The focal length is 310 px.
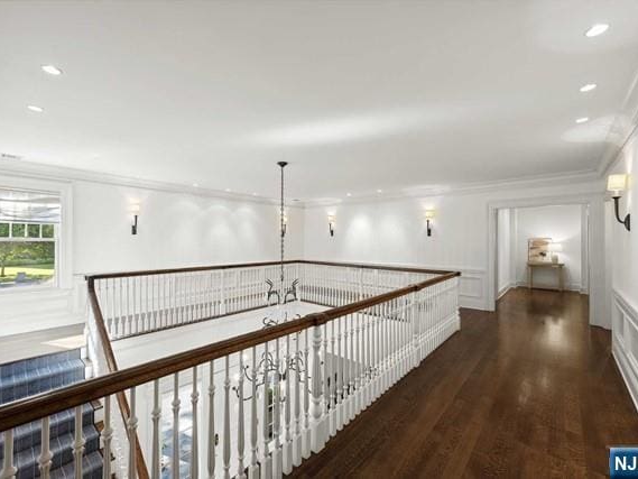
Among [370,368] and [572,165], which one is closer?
[370,368]

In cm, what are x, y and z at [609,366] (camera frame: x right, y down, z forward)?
(339, 148, 363)

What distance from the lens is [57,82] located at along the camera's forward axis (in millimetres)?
2423

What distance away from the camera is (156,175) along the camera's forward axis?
5886 millimetres

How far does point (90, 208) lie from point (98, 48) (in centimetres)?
458

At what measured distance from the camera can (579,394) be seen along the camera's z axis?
3.01m

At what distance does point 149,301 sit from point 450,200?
21.4 ft

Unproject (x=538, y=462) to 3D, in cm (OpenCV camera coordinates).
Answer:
(149, 151, 210)

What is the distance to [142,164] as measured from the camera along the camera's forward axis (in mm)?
5019

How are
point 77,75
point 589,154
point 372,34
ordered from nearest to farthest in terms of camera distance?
point 372,34 → point 77,75 → point 589,154

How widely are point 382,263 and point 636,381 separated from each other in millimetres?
5372

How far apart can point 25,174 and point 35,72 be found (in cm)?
380

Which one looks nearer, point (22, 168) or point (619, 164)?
point (619, 164)

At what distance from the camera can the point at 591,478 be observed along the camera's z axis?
1971 millimetres

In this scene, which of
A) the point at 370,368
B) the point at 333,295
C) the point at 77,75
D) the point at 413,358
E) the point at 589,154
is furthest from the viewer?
the point at 333,295

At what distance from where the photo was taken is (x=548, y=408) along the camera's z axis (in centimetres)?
275

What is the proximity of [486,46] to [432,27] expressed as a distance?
442 millimetres

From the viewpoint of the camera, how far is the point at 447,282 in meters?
4.82

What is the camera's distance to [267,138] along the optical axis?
12.5 ft

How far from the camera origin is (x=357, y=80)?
2391 millimetres

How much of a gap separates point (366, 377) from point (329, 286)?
3.96m

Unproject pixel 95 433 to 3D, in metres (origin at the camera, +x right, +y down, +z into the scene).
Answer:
(-2.31, 2.01, 3.21)

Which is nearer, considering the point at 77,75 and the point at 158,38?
the point at 158,38
